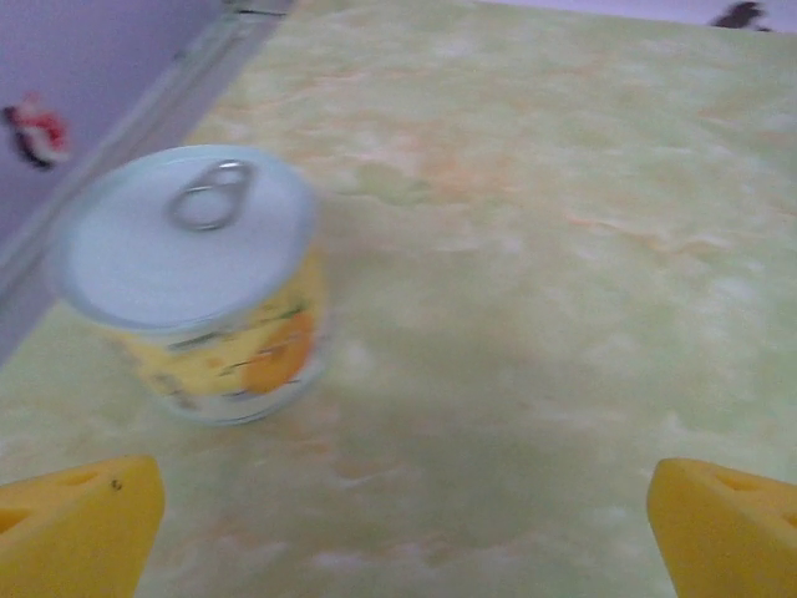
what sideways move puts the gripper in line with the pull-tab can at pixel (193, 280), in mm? left: 59 mm
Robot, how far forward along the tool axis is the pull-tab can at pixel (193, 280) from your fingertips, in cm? 5.0 cm
